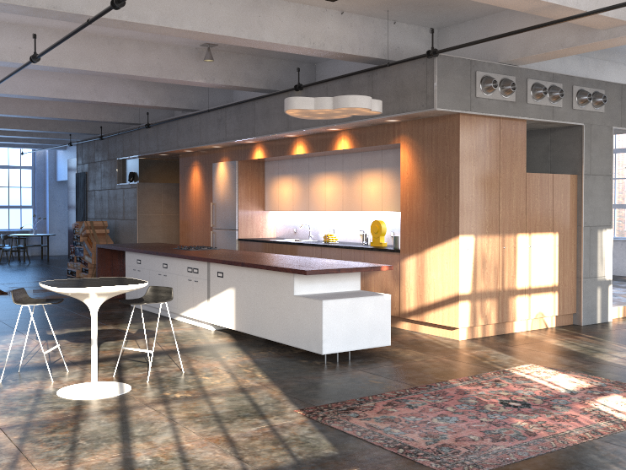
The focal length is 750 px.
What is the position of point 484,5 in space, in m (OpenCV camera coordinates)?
(2.02, -2.69, 8.69)

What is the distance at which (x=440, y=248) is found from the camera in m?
9.12

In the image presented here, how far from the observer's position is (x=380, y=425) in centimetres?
544

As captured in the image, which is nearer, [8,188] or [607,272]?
[607,272]

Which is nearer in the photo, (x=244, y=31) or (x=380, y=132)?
(x=244, y=31)

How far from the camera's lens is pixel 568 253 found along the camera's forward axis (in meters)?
9.99

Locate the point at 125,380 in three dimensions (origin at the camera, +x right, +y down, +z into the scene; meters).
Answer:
(-1.73, 1.34, 6.93)

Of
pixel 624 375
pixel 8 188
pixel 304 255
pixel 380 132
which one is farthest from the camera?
pixel 8 188

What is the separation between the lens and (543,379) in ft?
22.3

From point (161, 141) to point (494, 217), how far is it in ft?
26.5

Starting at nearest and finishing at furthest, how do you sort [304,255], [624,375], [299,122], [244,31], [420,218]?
[624,375] < [244,31] < [420,218] < [299,122] < [304,255]

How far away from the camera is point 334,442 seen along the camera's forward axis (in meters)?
5.08

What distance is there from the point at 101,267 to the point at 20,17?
4976mm

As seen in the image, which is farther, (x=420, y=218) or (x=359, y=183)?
(x=359, y=183)

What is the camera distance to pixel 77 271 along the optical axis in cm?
1724

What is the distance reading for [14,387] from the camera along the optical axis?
22.0 feet

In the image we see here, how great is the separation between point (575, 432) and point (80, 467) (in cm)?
334

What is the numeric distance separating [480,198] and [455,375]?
8.87 feet

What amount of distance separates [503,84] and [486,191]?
1.30 m

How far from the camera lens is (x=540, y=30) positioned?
8.48 m

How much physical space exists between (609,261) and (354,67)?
15.4 ft

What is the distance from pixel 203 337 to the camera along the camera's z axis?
9.20 meters

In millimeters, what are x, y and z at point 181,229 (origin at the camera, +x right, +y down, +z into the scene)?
(-2715, -106, 15490)
